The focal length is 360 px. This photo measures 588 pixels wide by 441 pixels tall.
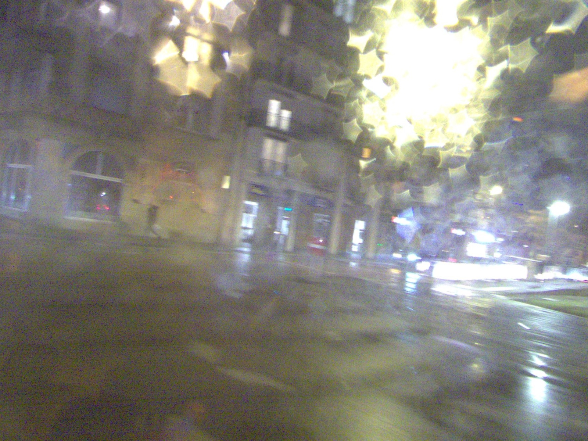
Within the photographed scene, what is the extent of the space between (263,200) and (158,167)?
363 inches

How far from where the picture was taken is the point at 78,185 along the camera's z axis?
18000 mm

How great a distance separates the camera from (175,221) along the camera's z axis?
2006 centimetres

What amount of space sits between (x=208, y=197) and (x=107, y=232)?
531cm

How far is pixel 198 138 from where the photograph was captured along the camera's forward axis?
802 inches

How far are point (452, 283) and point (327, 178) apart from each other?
11711mm

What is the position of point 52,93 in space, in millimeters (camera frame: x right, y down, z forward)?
(-10745, -5417, 17110)

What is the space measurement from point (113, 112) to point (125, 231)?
5.56 meters

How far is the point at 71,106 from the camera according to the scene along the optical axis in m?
17.1

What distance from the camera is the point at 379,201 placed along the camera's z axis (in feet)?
92.2

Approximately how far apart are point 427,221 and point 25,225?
56.1ft

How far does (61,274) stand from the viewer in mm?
17590

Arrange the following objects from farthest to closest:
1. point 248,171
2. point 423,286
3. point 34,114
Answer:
point 248,171 > point 34,114 > point 423,286

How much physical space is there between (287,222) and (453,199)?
1650 centimetres

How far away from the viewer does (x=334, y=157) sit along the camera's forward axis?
25.9 m

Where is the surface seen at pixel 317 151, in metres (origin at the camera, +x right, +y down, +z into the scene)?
(1.62, -4.51, 24.80)

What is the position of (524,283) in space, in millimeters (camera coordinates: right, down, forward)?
(12117, 3186, 18149)

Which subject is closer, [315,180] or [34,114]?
[34,114]

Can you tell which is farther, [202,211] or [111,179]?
[202,211]

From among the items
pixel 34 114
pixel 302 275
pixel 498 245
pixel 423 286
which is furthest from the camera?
pixel 498 245

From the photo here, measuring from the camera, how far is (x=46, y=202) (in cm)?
1718

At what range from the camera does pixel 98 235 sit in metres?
18.0

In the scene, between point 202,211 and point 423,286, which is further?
point 202,211
